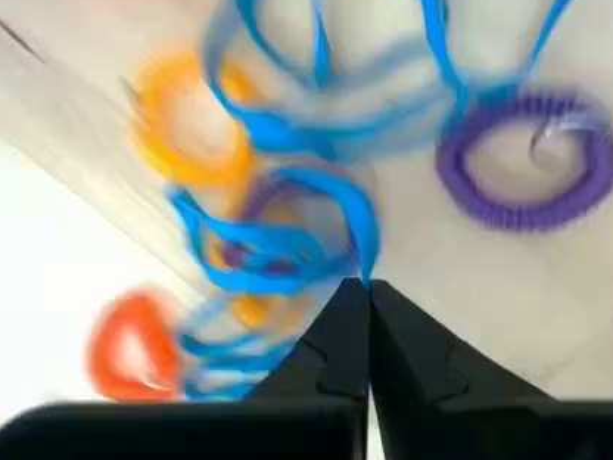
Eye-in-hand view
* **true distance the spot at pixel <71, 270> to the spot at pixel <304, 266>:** 11.2 cm
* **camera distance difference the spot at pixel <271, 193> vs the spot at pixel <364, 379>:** 11.5 cm
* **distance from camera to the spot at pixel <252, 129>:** 17.1 cm
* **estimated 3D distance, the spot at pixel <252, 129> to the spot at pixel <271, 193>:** 2.5 cm
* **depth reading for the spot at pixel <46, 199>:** 21.2 cm
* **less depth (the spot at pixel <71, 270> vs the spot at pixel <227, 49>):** the spot at pixel <227, 49>
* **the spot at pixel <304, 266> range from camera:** 17.2 cm
